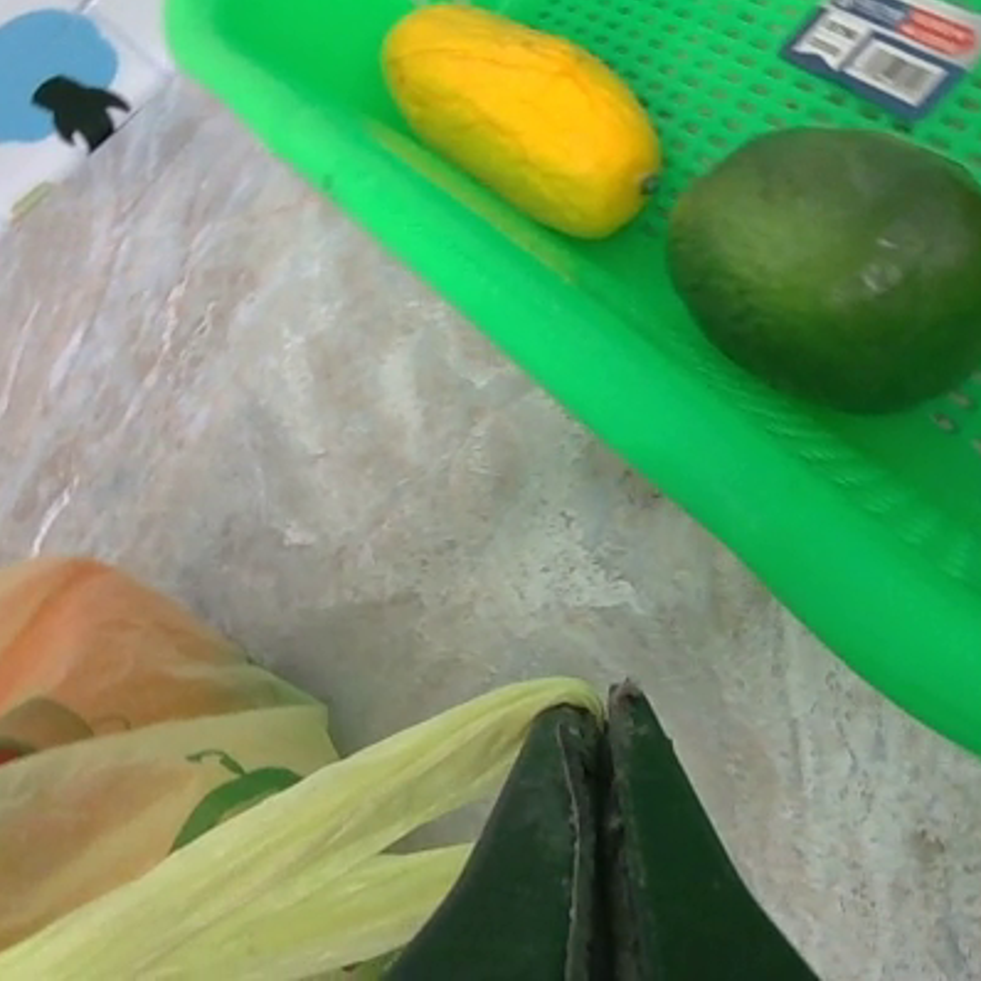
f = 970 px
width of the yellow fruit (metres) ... 0.05
